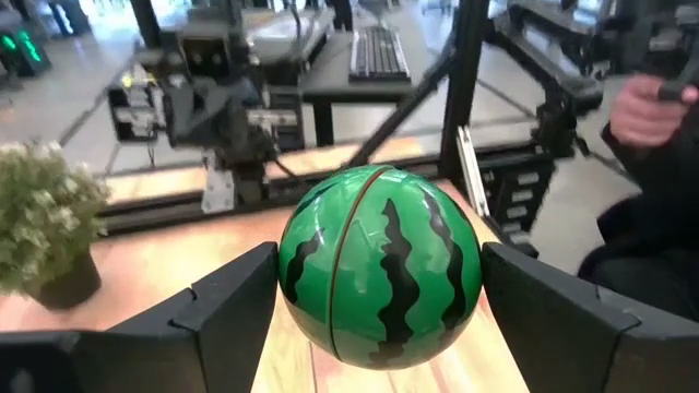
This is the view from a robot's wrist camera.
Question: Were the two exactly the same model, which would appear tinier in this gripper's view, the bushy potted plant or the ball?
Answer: the bushy potted plant

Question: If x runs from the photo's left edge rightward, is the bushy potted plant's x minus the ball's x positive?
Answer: no

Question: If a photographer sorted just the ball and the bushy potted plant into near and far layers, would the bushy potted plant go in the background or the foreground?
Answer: the background

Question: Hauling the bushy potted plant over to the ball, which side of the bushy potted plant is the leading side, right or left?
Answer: right

